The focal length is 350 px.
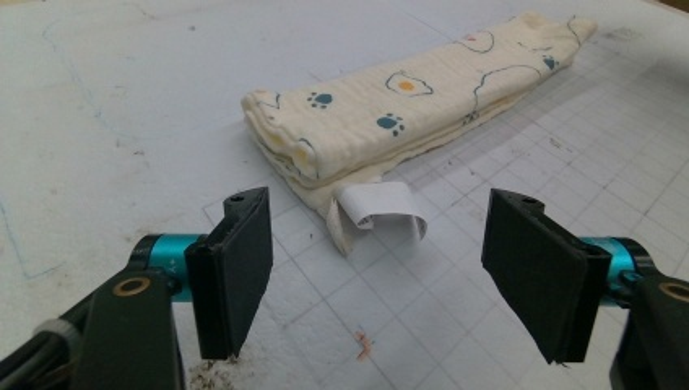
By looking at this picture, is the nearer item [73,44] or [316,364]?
[316,364]

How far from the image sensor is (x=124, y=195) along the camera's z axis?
171 mm

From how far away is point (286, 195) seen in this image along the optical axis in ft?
0.597

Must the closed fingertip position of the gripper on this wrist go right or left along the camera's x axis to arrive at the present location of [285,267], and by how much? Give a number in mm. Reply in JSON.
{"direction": "left", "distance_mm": 36}

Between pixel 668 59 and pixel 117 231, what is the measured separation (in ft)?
1.580

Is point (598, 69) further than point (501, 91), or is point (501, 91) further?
point (598, 69)

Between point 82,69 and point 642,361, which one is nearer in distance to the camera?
point 642,361

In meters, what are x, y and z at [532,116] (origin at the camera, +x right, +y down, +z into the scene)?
(0.135, -0.057, 0.253)

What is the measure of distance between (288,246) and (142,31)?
22.4 cm

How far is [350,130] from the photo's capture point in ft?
0.581

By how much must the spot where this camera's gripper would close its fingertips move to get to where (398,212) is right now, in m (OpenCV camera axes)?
(0.014, 0.000, 0.042)

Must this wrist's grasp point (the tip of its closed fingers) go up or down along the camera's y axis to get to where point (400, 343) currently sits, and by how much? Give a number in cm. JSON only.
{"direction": "down", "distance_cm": 5.2}

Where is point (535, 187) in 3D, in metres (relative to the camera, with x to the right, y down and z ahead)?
(0.112, -0.004, 0.206)

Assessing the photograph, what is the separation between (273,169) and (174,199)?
5.1cm

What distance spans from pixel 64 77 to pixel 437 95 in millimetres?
236

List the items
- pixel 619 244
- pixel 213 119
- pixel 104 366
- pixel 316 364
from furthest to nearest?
pixel 213 119
pixel 316 364
pixel 619 244
pixel 104 366

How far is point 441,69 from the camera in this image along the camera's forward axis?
9.46 inches

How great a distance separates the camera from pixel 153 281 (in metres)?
0.065

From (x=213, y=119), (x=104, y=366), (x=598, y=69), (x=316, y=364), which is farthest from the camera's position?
(x=598, y=69)

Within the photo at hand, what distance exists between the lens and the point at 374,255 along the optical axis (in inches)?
6.48

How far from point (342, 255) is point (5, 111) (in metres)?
0.208

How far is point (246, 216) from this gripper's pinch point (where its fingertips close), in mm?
44

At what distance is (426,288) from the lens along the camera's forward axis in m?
0.157

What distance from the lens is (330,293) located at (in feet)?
0.494

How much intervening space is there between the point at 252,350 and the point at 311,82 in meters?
0.182

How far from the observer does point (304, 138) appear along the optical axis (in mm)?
165

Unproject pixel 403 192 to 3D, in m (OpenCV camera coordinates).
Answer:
(0.029, -0.001, 0.171)
